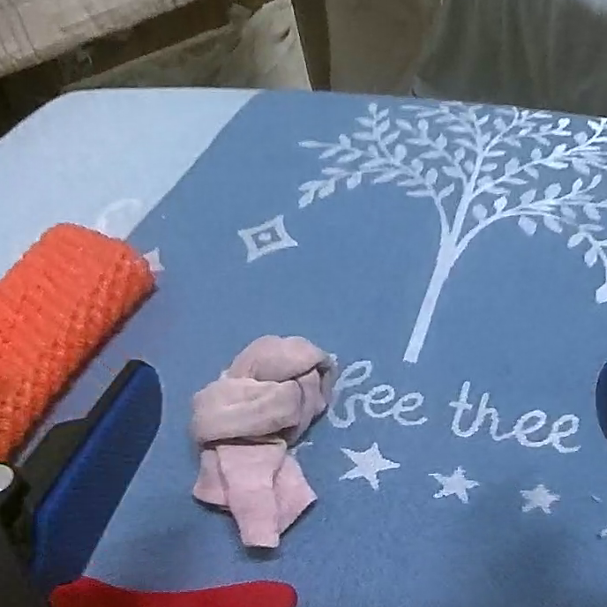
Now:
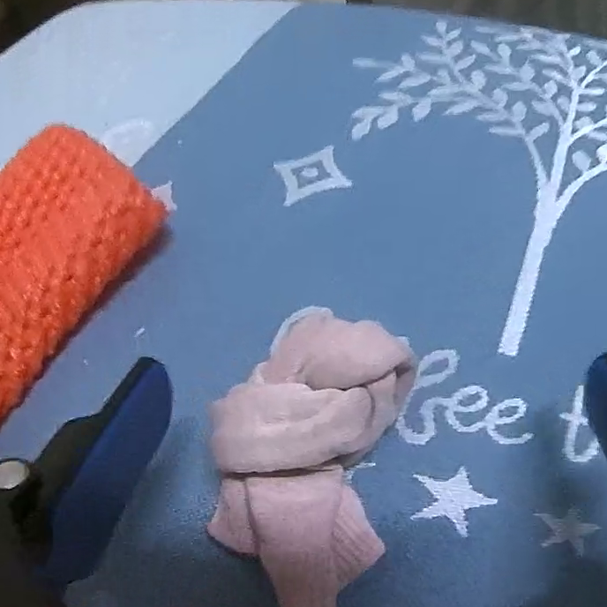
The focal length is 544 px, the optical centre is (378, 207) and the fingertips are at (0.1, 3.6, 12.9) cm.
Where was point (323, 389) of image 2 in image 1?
[266, 381]
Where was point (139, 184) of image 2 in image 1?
[131, 253]
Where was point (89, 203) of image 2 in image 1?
[94, 266]
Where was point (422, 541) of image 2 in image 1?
[346, 495]
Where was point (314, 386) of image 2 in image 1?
[260, 379]
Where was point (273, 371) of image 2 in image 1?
[234, 372]
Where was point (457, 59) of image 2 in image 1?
[384, 136]
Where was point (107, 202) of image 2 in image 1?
[108, 265]
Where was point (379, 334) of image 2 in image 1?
[306, 344]
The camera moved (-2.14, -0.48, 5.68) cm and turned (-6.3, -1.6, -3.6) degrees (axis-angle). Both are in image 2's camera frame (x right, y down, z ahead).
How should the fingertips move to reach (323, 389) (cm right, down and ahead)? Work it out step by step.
Same point in image 1: (266, 381)
Lens distortion: small
With the camera's turn undone = (266, 381) rotated by (6.3, 1.6, 3.6) degrees = (276, 310)
Shift in y = 310 - 389 = -79 px
Pixels from centre = 310 - 207 = 103 px
Depth = (focal length * move down - pixels from centre * move ahead) / shift = (544 * (-0.48) - 103 * 5.68) / (-79) = (-261.12 - 585.04) / (-79) = -846.16 / (-79) = 10.7 cm
Right of the camera = (x - centre x) * depth / focal length = (323 - 378) * 10.7 / 544 = -1.1 cm
Down from the camera = (y - centre y) * depth / focal length = (389 - 207) * 10.7 / 544 = 3.6 cm
From the fingertips = (right, down, depth) - fingertips = (-1.1, 3.6, 10.7) - (0.1, 3.6, 12.9) = (-1.2, 0.0, -2.2) cm
If I closed now, would that point be between the fingertips? yes
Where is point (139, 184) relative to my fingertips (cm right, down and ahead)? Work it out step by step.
Same point in image 1: (131, 253)
Lens distortion: too large to triangulate
Depth ≈ 18.1 cm
Right of the camera ≈ -8.5 cm
Down from the camera ≈ -0.8 cm
From the fingertips = (right, down, depth) - fingertips = (-8.5, -0.8, 18.1) - (0.1, 3.6, 12.9) = (-8.6, -4.4, 5.2) cm
If I closed now, would that point be between the fingertips? no
